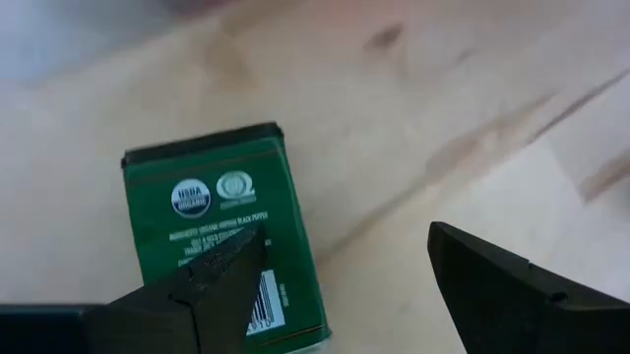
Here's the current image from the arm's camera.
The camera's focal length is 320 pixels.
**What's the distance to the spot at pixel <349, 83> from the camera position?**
about 14.8 cm

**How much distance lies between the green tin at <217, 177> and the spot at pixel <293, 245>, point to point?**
about 3.4 cm

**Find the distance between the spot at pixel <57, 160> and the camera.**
about 12.8 cm

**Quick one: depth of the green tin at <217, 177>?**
about 10.4 cm

